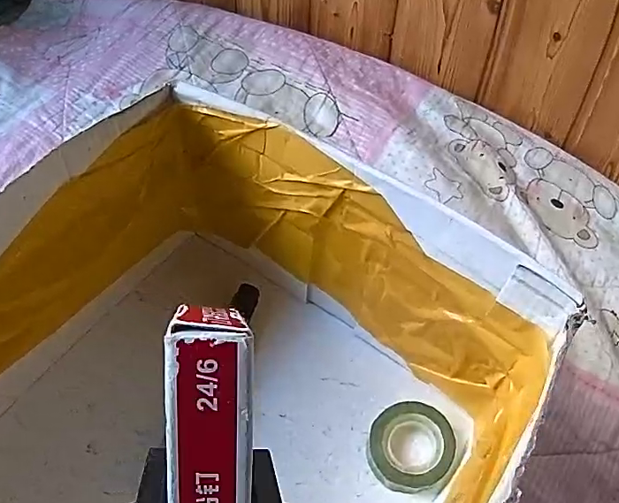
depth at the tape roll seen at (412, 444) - 27.2 centimetres
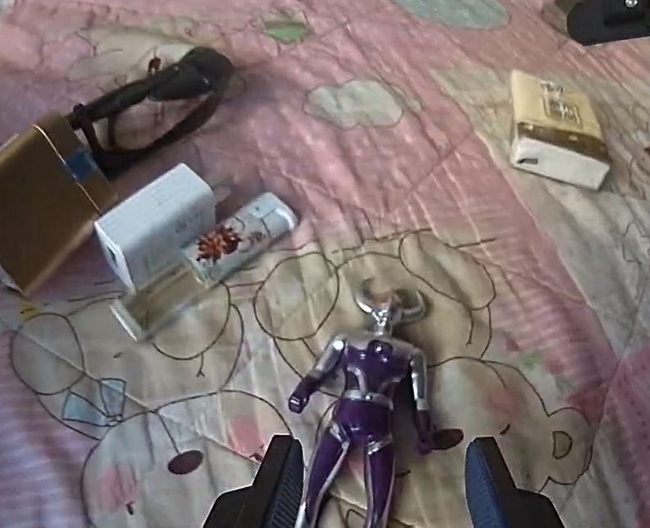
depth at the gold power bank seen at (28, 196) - 14.9 centimetres
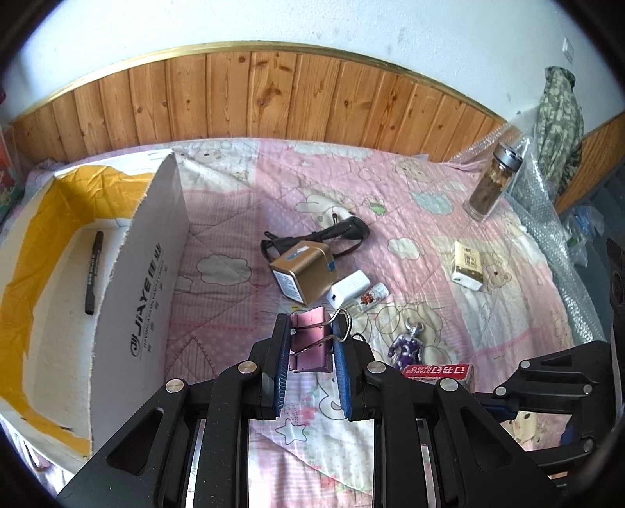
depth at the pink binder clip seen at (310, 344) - 11.3 centimetres
